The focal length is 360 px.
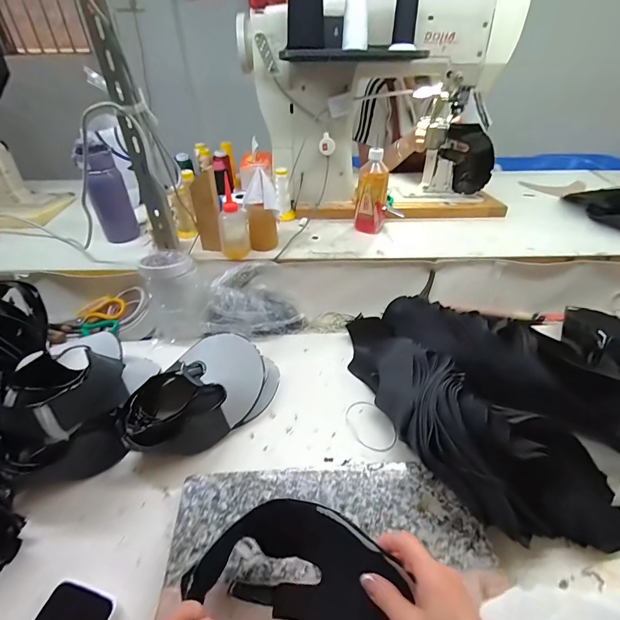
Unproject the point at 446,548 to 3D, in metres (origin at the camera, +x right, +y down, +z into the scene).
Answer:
(0.161, 0.280, 0.421)

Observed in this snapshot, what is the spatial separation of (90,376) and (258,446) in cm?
25.3

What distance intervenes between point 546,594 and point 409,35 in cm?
92.2

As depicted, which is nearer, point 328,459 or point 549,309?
point 328,459

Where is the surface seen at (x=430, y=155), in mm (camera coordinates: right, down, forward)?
(324, -413, 961)

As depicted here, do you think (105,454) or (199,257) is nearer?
(105,454)

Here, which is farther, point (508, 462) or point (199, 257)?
point (199, 257)

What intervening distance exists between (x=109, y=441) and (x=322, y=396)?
32.9 centimetres

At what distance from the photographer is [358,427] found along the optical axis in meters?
0.572

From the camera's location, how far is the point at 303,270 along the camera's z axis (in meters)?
0.762

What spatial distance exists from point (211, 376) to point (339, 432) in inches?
8.62

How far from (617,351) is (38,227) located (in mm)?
1323

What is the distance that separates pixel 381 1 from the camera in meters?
0.694

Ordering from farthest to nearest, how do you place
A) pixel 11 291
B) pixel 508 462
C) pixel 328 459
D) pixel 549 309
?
pixel 549 309 → pixel 11 291 → pixel 328 459 → pixel 508 462

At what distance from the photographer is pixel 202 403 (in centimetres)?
52.6

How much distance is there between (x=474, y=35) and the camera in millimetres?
769

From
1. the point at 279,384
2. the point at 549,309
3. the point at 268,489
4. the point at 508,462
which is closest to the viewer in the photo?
the point at 508,462

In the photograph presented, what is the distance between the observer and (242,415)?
22.20 inches

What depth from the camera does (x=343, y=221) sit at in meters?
0.934

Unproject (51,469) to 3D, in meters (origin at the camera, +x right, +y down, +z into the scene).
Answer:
(-0.341, 0.211, 0.473)

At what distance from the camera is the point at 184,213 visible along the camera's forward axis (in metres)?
0.849

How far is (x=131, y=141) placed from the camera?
0.588 meters

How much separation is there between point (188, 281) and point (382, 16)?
2.112 feet
